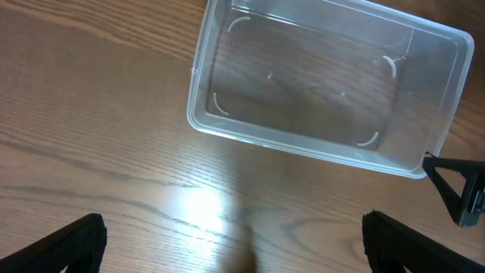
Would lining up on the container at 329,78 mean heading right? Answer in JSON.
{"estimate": true}
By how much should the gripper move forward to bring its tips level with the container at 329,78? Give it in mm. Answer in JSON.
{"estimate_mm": 319}
